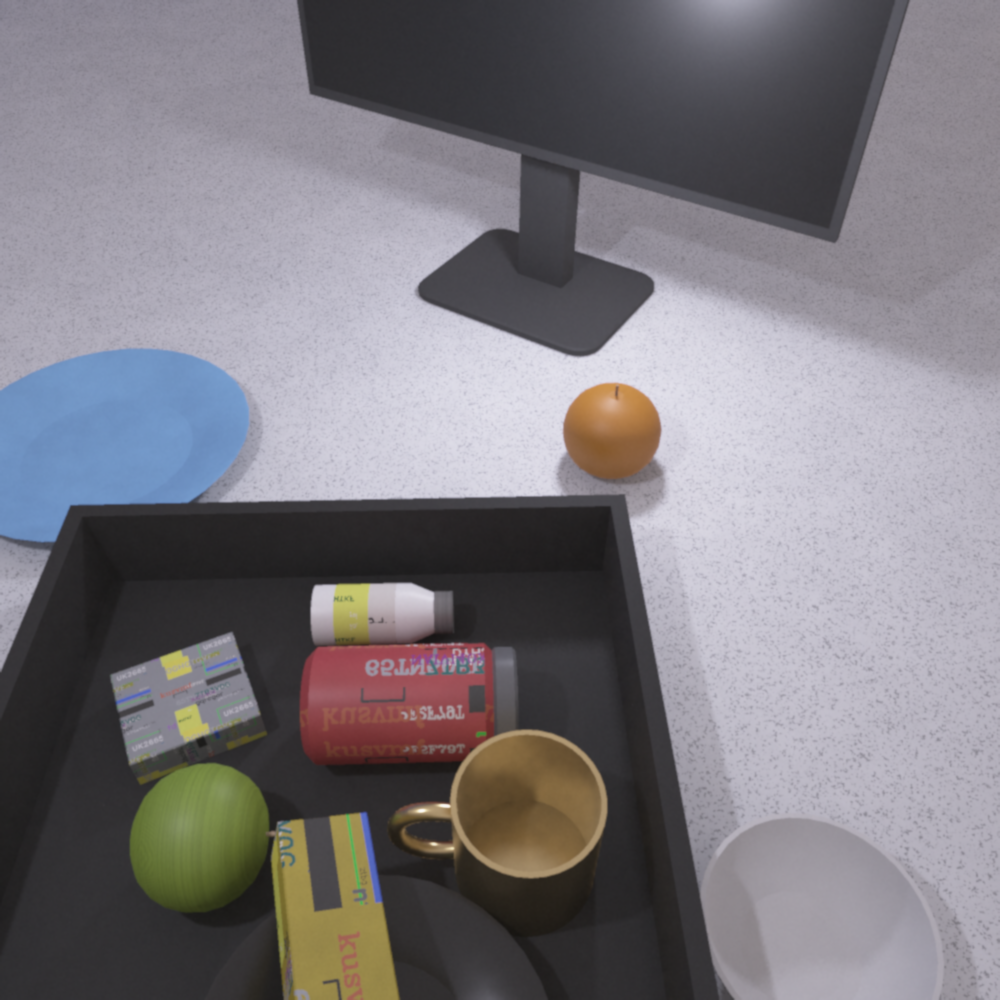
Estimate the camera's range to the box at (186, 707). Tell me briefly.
Depth: 58.7 cm.

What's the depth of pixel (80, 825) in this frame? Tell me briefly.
Close to 55.7 cm.

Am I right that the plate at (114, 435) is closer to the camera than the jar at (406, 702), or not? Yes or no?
No.

